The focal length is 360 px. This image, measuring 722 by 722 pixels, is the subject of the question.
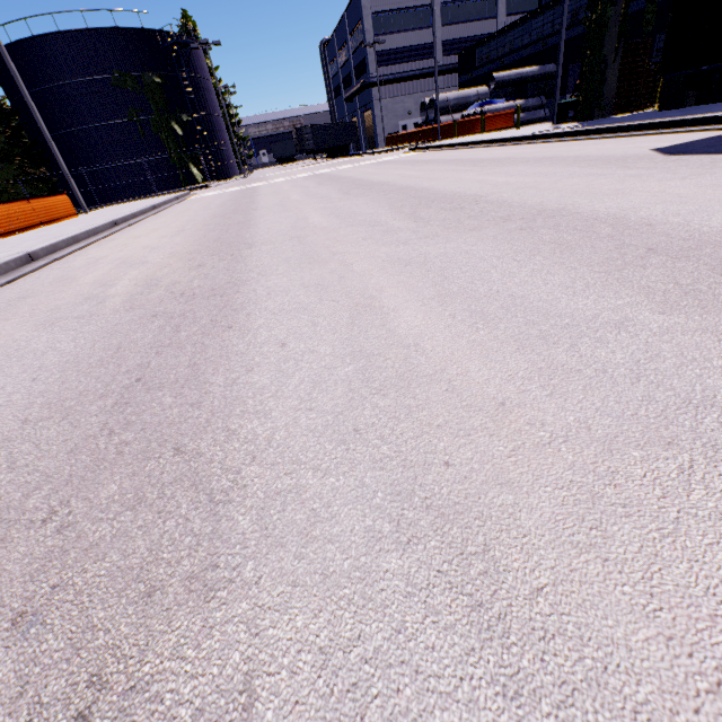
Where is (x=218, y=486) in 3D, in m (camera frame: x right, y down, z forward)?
(-0.55, 0.49, 1.39)

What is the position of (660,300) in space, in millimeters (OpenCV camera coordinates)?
(1705, -344, 2055)

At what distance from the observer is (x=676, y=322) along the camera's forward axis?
6.05ft

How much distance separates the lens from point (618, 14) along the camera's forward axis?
1442 cm

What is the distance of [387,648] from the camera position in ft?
2.83

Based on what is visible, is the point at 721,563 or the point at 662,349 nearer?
the point at 721,563

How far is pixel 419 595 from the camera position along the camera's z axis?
0.95m

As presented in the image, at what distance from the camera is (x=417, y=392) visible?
1.70 metres

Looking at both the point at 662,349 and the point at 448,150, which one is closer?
the point at 662,349

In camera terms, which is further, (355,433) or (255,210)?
(255,210)

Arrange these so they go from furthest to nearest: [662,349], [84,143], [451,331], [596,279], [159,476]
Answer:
1. [84,143]
2. [596,279]
3. [451,331]
4. [662,349]
5. [159,476]

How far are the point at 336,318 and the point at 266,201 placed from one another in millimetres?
10316

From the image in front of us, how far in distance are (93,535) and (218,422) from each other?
0.62m

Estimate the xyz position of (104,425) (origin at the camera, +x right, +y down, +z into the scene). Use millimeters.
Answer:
(-1345, 340, 1892)

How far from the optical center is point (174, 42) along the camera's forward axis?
3098cm

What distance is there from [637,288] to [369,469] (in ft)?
6.83

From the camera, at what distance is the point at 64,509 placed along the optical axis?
142cm

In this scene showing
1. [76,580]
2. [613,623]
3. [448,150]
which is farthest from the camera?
[448,150]

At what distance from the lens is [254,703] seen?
82 centimetres

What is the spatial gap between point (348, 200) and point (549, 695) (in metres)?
8.71

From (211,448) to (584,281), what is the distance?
2.51 m

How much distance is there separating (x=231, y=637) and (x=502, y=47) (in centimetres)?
4648

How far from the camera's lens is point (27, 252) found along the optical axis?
7348 mm
